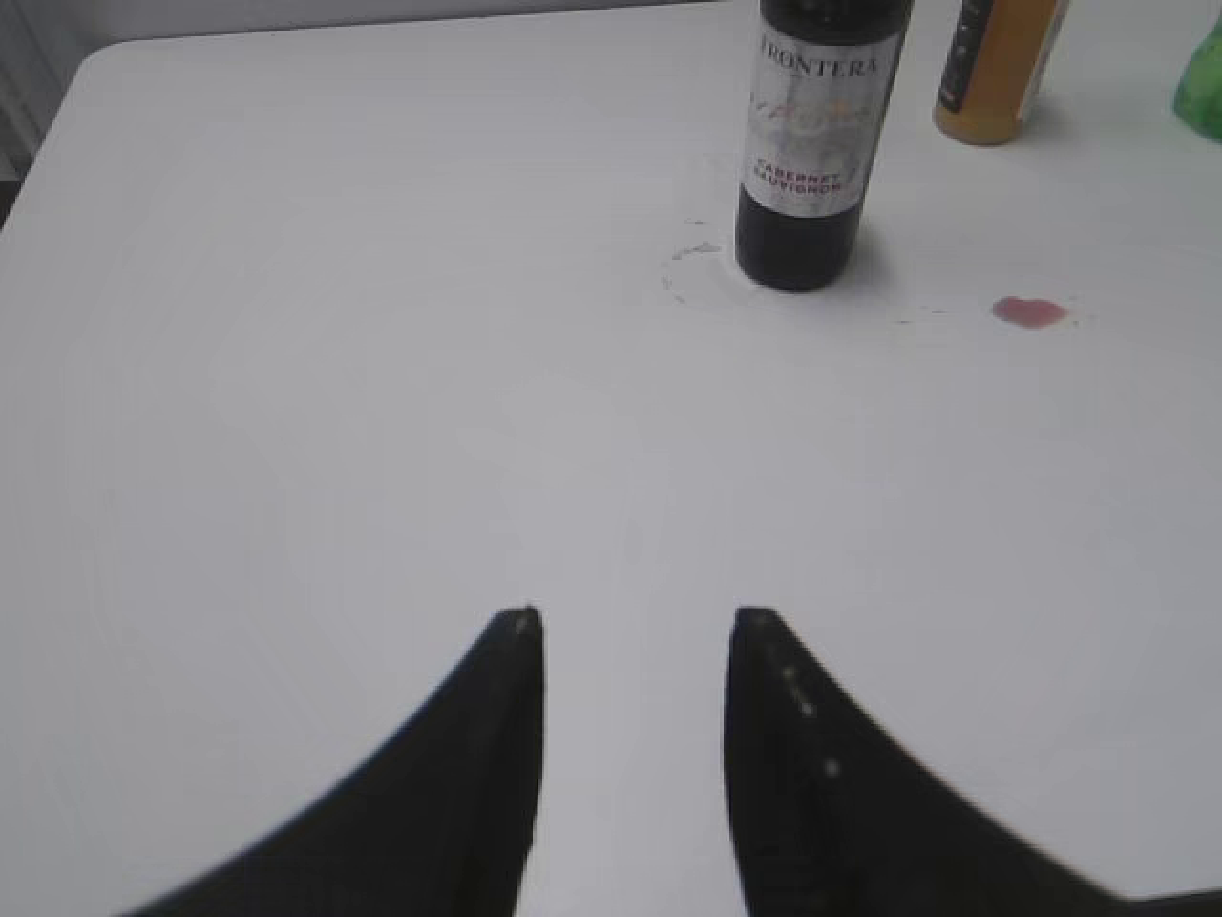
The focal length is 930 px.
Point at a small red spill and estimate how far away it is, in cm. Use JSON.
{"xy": [1028, 314], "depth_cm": 44.5}
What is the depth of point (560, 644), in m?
0.343
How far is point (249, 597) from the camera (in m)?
0.358
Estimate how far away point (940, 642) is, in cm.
34.1
